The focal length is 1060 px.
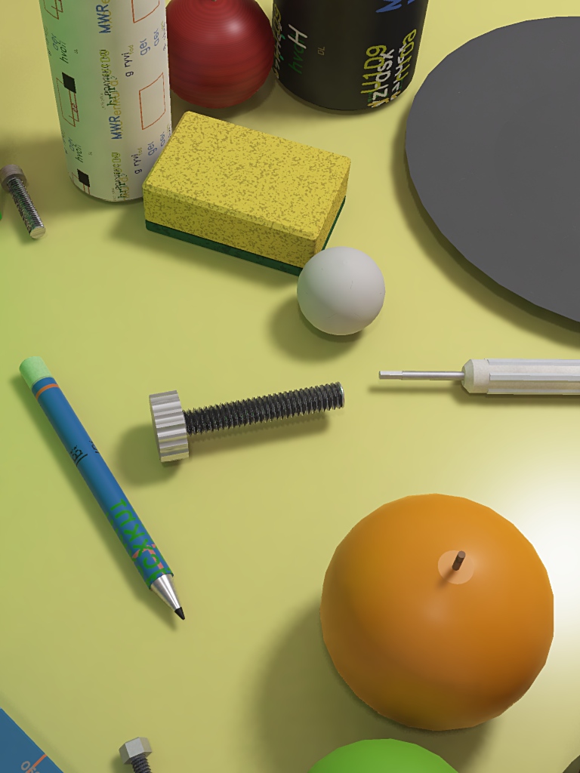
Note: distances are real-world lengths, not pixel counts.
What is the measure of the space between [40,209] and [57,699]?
242mm

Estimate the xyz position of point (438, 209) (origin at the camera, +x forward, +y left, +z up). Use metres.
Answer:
(0.516, -0.072, 0.086)

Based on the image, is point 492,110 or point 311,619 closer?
point 311,619

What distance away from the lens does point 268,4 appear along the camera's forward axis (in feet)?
2.012

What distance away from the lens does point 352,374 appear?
477 millimetres

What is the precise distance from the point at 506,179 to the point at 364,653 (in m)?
0.287

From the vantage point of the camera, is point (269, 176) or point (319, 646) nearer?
point (319, 646)

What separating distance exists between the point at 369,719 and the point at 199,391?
0.159 meters

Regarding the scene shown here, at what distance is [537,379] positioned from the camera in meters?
0.464

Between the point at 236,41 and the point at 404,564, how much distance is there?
293mm

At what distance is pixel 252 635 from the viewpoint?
1.342 feet

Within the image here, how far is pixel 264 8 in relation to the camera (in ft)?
2.006

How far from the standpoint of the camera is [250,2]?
20.92 inches

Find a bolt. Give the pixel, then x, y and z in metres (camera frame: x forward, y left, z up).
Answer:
[232, 414], at (0.441, 0.024, -0.012)

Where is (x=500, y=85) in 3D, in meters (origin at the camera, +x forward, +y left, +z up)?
(0.573, -0.114, 0.163)

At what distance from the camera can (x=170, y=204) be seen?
0.493 meters

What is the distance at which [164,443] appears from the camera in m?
0.428
